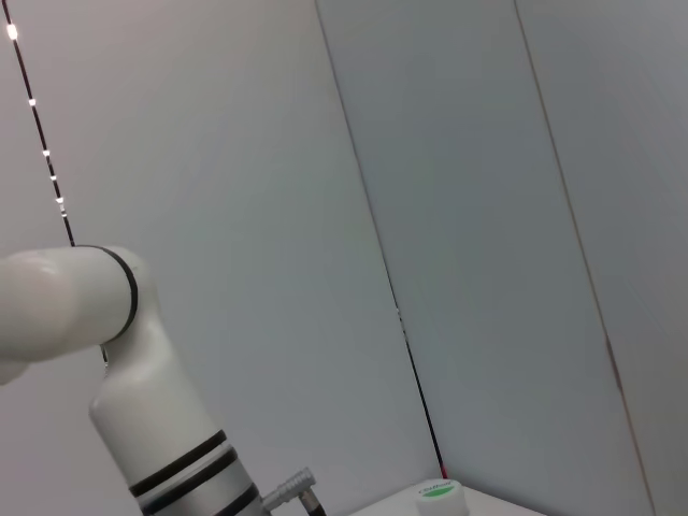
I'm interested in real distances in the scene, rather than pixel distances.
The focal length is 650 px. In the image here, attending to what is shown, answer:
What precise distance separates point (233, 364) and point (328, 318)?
144 millimetres

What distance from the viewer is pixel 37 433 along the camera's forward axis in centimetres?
75.6

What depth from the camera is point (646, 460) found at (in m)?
0.593

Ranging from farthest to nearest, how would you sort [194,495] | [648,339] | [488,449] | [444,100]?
[488,449] > [444,100] > [648,339] > [194,495]

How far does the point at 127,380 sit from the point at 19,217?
18.83 inches

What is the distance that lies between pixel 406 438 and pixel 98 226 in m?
0.509

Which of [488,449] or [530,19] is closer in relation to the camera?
[530,19]

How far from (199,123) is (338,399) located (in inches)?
16.47

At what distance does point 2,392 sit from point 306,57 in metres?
0.579

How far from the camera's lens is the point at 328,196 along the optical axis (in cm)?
92.2

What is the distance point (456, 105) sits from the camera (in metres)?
0.710

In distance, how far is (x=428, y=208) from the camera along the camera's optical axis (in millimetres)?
809

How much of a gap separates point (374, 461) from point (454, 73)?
536mm

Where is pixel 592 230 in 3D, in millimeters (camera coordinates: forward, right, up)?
(580, 214, 26)

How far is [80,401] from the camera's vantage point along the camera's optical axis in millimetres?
777

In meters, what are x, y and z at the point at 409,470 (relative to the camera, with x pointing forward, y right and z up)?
(0.936, 0.082, -0.302)

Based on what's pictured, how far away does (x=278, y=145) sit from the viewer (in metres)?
0.900

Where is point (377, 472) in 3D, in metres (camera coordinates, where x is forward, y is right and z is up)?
(0.918, 0.037, -0.300)

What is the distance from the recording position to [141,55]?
841 mm

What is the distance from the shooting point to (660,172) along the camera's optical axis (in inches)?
19.89

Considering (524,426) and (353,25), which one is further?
(353,25)

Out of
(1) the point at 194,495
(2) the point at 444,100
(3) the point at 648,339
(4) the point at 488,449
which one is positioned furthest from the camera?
(4) the point at 488,449

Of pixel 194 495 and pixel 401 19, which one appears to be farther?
pixel 401 19
